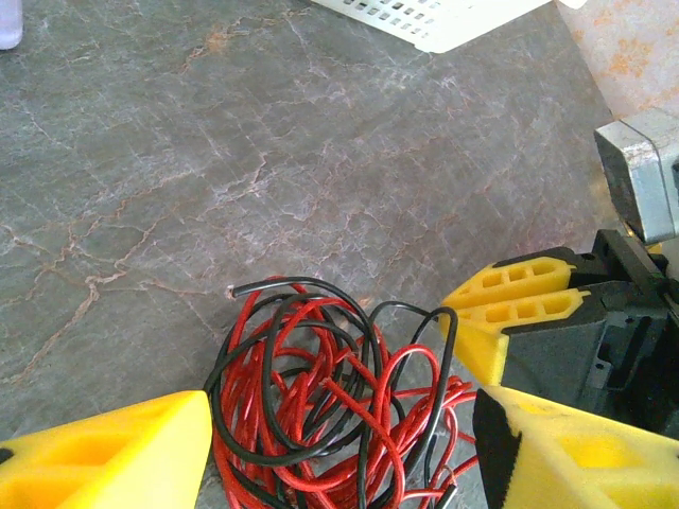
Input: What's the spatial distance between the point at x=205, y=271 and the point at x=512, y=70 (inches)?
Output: Approx. 15.8 in.
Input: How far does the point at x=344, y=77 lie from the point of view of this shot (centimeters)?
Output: Approx. 28.1 cm.
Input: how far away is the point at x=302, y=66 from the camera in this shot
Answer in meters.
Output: Approx. 0.264 m.
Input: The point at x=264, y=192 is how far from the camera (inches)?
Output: Approx. 8.6 in.
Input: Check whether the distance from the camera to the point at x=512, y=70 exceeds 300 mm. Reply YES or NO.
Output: YES.
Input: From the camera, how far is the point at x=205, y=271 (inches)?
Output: Approx. 7.4 in.
